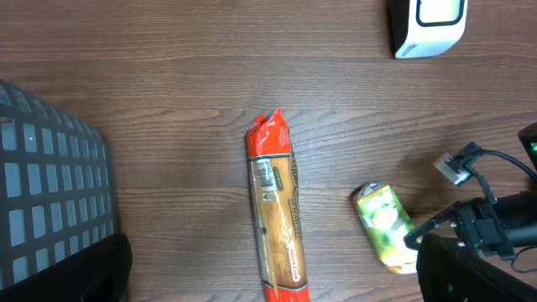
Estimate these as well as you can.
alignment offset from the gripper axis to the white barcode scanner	0.230 meters to the right and 0.071 meters up
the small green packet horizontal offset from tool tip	0.167 meters to the right
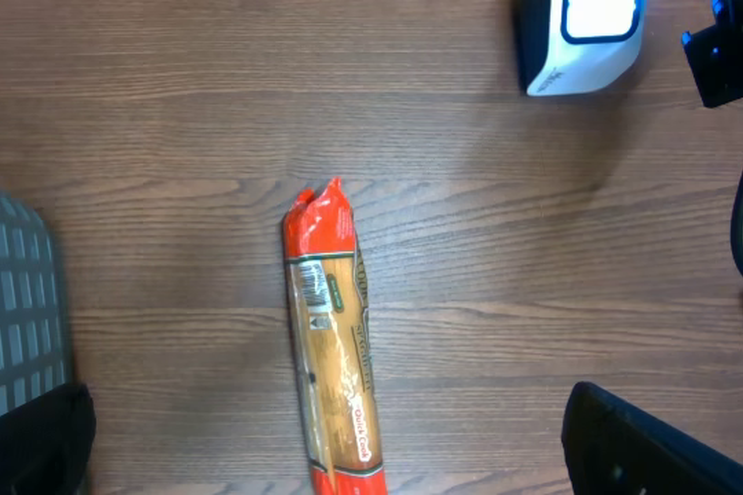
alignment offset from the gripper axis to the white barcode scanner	0.230 meters to the right and 0.070 meters up
